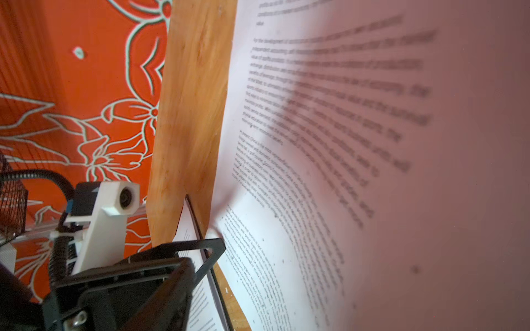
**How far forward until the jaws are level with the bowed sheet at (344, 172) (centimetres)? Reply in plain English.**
About 2.6 centimeters, forward only.

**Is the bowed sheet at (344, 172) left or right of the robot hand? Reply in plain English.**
Pretty sure it's right.

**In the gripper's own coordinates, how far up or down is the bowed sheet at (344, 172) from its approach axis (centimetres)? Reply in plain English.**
The gripper should go 3.6 centimeters up.

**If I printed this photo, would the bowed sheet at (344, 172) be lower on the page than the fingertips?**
No.

